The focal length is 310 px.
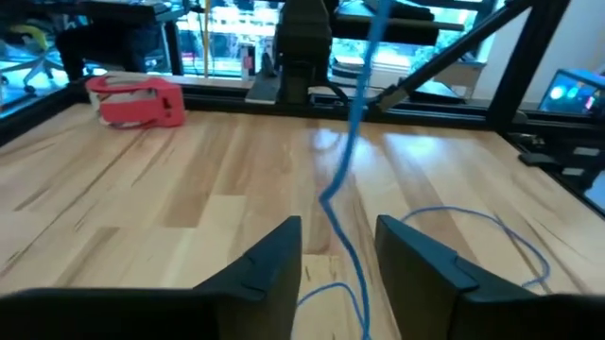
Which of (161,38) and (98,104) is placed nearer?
(98,104)

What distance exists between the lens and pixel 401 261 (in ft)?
0.262

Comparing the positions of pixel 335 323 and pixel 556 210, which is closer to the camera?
pixel 335 323

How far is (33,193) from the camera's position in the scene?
1.027 feet

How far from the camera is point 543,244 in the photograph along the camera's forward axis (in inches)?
12.17

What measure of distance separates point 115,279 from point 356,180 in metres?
0.267

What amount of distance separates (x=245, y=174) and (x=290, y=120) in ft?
0.582

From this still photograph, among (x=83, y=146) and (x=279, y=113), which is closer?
(x=83, y=146)

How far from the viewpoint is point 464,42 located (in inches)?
18.45

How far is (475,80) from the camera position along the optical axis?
8.440ft

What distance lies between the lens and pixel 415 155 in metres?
0.449

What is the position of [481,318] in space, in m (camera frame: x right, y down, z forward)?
(0.028, 0.023, 0.048)

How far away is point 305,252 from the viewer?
0.276 meters

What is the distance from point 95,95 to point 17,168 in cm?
13.2

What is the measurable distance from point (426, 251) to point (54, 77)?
3667 mm

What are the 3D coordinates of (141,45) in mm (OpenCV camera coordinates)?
(-1246, -970, 2307)

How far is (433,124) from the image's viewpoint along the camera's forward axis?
54.0 cm
